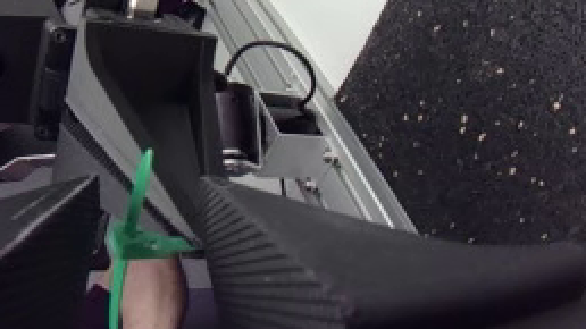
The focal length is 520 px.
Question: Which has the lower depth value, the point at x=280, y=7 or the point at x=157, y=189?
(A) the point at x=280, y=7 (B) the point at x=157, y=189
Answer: (B) the point at x=157, y=189

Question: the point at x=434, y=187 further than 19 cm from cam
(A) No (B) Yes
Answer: (B) Yes

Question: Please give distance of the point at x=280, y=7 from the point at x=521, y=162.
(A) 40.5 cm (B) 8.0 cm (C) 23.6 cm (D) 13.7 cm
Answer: (A) 40.5 cm

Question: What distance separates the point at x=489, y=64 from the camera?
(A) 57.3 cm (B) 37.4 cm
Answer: (B) 37.4 cm

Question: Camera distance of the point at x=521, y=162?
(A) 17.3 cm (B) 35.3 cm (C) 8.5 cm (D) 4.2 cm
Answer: (B) 35.3 cm

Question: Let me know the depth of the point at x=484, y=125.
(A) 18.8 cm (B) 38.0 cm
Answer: (B) 38.0 cm

